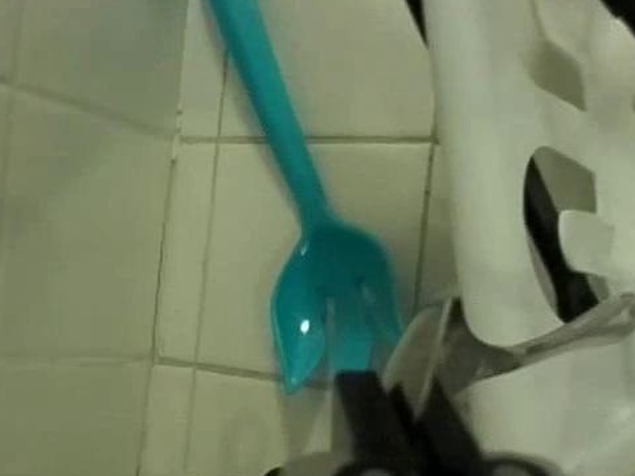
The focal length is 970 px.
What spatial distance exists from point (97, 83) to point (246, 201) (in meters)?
0.089

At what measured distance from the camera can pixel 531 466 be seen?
13.2 centimetres

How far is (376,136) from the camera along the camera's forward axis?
440 mm

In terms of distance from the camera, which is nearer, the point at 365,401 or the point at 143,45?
the point at 365,401

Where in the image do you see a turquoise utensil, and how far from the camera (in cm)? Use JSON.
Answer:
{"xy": [270, 90], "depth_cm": 44.8}

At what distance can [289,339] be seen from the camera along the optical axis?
0.426m

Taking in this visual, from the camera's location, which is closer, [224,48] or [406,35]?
[406,35]

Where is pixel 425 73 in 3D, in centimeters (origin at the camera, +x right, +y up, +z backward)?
(4.5, 7.0, -43.3)

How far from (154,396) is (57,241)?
10.6cm

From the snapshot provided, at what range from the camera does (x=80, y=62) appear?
424mm

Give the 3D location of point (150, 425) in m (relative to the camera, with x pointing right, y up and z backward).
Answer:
(-0.085, -0.095, -0.481)

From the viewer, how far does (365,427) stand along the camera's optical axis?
146 mm

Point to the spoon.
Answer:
[475, 353]

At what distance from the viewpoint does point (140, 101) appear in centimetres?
46.3

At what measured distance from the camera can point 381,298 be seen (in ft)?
1.359

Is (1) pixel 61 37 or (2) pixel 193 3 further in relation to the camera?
(2) pixel 193 3

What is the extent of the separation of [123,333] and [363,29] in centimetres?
18.0

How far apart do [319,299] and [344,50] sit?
0.373 ft

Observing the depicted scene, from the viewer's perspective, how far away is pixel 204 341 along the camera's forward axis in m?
0.471
